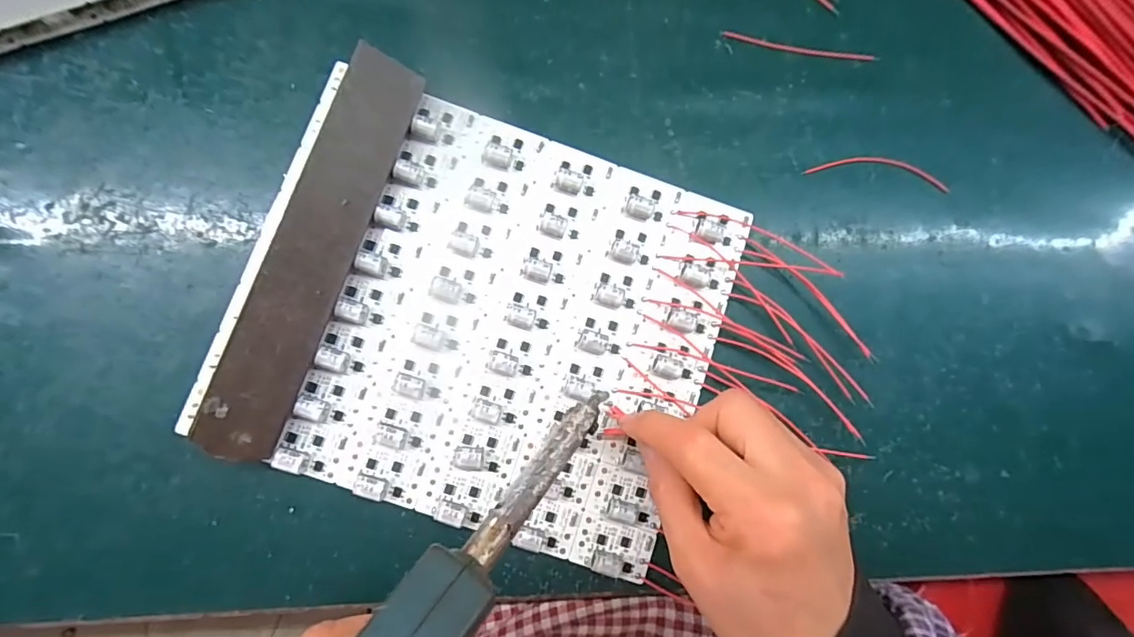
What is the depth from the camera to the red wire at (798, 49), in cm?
30.0
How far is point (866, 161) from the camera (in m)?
0.292
